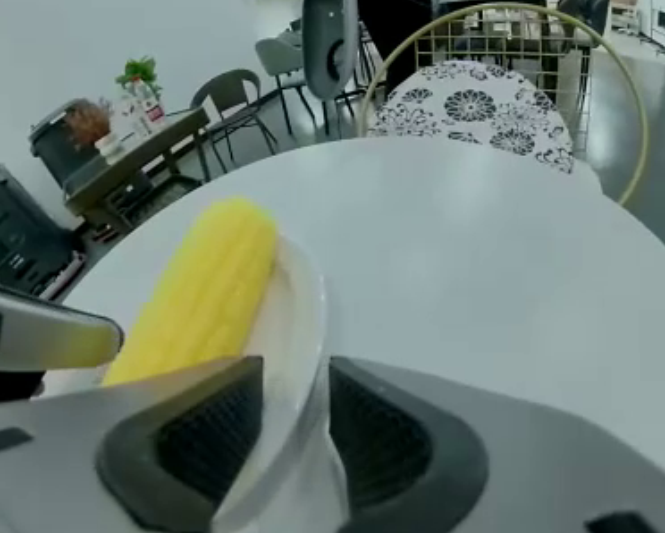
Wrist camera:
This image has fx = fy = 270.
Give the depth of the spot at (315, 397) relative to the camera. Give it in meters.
The spot at (315, 397) sits about 0.123 meters away.
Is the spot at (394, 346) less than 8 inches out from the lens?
Yes.
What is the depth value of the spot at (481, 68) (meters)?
That's 0.462 meters.
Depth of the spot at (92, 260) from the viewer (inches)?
Depth: 65.8 inches.
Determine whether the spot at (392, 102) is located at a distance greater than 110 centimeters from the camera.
No.
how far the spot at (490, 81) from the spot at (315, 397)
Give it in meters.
approx 0.656 meters
